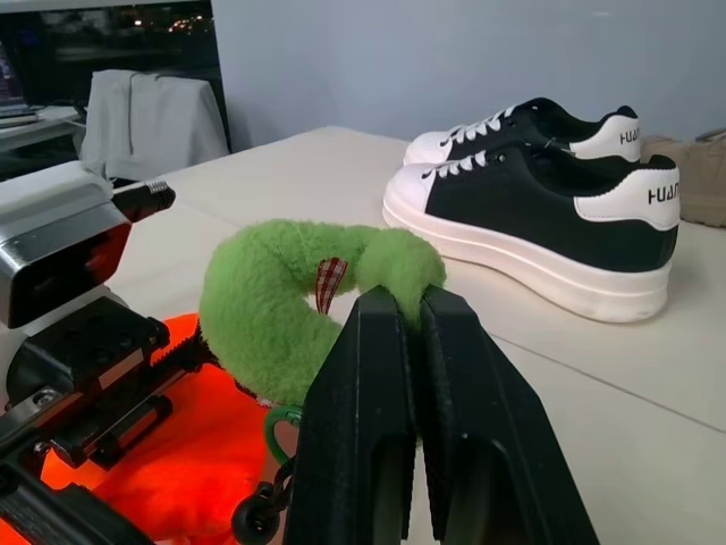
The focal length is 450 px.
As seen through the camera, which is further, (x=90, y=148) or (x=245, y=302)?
(x=90, y=148)

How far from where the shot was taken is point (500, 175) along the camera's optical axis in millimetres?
353

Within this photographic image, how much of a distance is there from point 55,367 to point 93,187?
6.1cm

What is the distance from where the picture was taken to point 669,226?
12.08 inches

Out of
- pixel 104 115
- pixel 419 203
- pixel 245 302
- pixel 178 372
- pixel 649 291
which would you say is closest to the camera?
pixel 245 302

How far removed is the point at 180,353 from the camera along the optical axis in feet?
0.642

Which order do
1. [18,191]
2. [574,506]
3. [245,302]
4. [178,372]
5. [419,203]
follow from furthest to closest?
1. [419,203]
2. [178,372]
3. [18,191]
4. [245,302]
5. [574,506]

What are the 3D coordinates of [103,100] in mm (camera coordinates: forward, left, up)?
(1150, 657, 444)

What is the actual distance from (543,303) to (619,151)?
0.200 m

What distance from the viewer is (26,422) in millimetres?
137

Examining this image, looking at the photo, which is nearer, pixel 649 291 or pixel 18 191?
pixel 18 191

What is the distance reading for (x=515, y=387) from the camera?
6.6 centimetres

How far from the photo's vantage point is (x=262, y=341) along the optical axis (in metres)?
0.099

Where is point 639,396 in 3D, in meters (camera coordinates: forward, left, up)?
(0.259, -0.165, -0.073)

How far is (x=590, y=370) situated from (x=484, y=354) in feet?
0.812

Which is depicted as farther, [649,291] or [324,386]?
[649,291]

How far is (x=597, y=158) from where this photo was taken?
1.376 ft

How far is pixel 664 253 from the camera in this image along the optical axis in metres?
0.313

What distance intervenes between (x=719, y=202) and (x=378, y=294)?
48.9 centimetres

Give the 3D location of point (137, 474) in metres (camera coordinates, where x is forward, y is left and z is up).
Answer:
(0.180, 0.089, -0.082)

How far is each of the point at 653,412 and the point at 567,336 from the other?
0.069 meters

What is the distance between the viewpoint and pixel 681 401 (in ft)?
0.831

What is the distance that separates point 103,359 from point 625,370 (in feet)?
0.929
